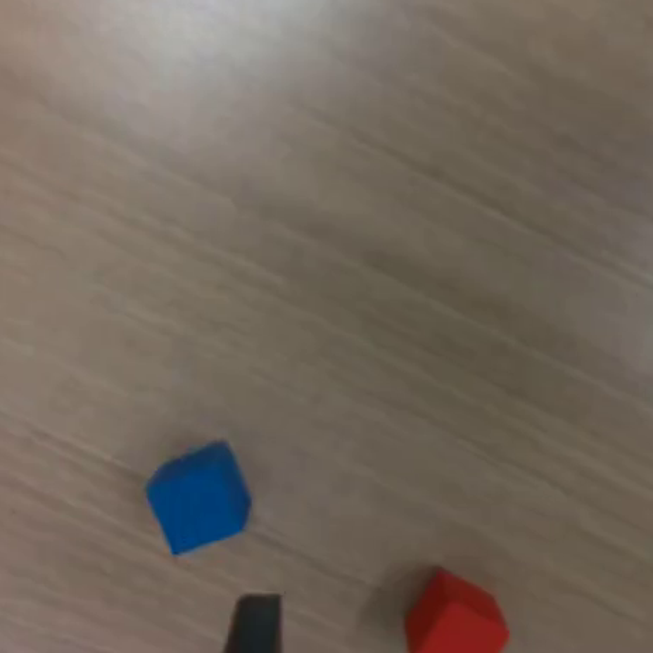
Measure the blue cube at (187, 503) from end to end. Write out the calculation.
Actual span ≈ 3.1 cm
Edge pixels: (157, 517), (242, 480)
Apparent span = √((242 − 157)² + (517 − 480)²) = 93 px
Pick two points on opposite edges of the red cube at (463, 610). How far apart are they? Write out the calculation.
Actual span ≈ 3.2 cm
Edge pixels: (410, 610), (500, 610)
Apparent span = 500 − 410 = 90 px
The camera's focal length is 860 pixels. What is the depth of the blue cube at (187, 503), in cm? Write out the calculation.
Distance from the camera = focal length × actual span ÷ apparent span = 860 × 3.1 ÷ 93 = 28.7 cm
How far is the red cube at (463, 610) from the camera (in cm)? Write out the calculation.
Distance from the camera = focal length × actual span ÷ apparent span = 860 × 3.2 ÷ 90 = 30.6 cm
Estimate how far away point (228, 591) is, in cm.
31.6
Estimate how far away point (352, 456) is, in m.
0.309
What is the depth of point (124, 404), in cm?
30.4
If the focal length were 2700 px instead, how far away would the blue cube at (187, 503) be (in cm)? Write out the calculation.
Distance from the camera = focal length × actual span ÷ apparent span = 2700 × 3.1 ÷ 93 = 90.0 cm
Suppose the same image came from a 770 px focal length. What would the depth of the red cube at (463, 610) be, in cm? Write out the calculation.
Distance from the camera = focal length × actual span ÷ apparent span = 770 × 3.2 ÷ 90 = 27.4 cm
